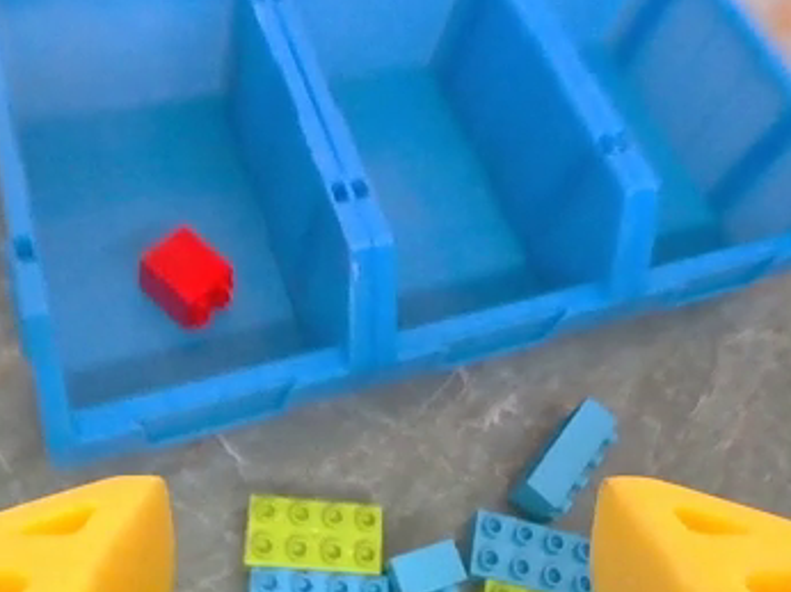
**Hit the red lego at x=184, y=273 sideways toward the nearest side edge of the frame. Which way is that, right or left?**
left

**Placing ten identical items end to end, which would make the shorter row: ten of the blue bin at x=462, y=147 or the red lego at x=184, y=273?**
the red lego

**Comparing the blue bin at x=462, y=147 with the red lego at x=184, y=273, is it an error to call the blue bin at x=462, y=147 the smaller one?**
yes

